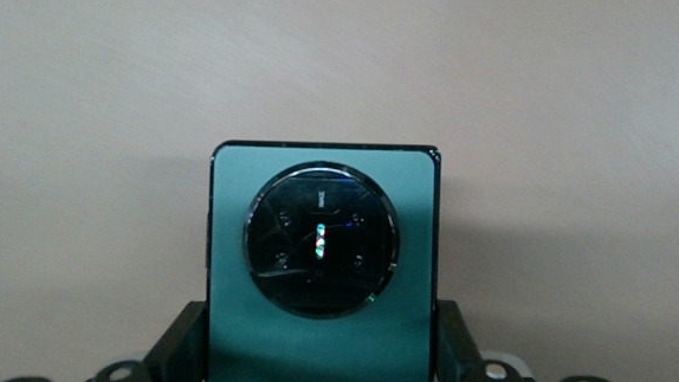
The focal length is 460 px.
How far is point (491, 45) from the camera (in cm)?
21.1
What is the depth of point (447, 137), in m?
0.21
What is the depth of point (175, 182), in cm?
20.8
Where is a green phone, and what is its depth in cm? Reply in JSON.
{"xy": [324, 228], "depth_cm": 13.3}
